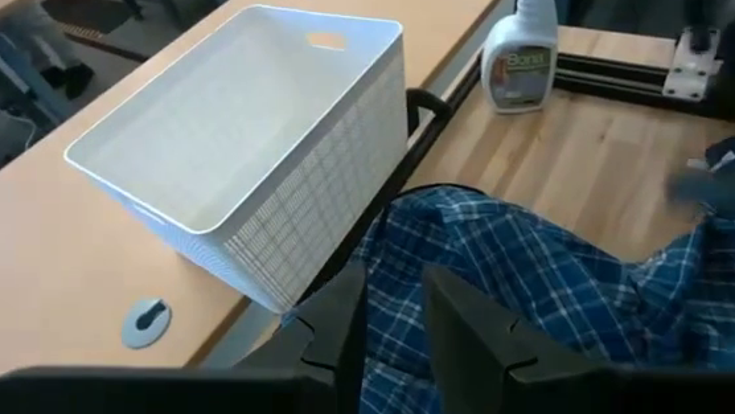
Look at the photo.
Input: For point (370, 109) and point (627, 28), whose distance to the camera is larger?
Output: point (627, 28)
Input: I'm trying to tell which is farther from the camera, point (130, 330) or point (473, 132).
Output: point (473, 132)
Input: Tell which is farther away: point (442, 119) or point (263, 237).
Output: point (442, 119)
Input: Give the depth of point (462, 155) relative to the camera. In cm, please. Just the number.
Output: 68.3
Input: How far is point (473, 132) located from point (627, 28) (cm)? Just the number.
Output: 168.3
